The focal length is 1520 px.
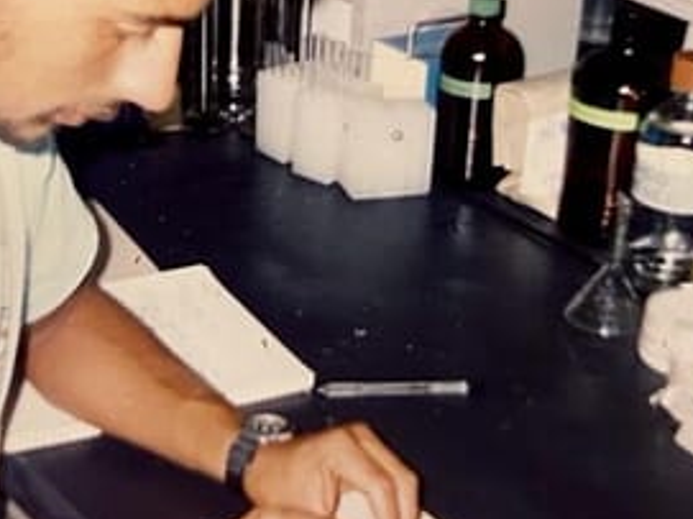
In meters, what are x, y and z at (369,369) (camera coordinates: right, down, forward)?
(0.02, 0.10, 1.34)

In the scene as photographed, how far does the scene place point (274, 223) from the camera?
160 centimetres

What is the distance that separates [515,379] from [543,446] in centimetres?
10

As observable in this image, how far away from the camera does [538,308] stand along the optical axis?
1.46 metres

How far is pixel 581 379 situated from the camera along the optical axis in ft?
4.43

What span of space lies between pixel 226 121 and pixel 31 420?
641mm

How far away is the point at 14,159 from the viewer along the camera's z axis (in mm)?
1176

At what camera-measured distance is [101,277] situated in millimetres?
1462

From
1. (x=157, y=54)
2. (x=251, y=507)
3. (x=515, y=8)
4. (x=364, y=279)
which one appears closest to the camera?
(x=157, y=54)

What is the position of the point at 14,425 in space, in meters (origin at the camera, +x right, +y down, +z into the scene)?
(-0.27, 0.14, 1.25)

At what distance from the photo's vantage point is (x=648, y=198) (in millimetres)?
1447

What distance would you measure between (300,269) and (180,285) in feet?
0.42

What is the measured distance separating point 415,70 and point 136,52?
76 cm

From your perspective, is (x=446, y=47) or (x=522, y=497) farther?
(x=446, y=47)

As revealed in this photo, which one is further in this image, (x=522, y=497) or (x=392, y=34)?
(x=392, y=34)

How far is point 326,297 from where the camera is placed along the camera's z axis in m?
1.46

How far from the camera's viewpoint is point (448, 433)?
126 cm

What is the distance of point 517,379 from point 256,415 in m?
0.24

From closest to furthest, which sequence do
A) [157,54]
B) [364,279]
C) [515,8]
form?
[157,54] < [364,279] < [515,8]

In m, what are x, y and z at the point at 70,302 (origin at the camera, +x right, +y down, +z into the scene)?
(-0.24, 0.04, 1.31)

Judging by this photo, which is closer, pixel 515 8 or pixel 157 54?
pixel 157 54

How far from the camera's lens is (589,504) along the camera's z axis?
1.18m

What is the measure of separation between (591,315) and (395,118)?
13.3 inches
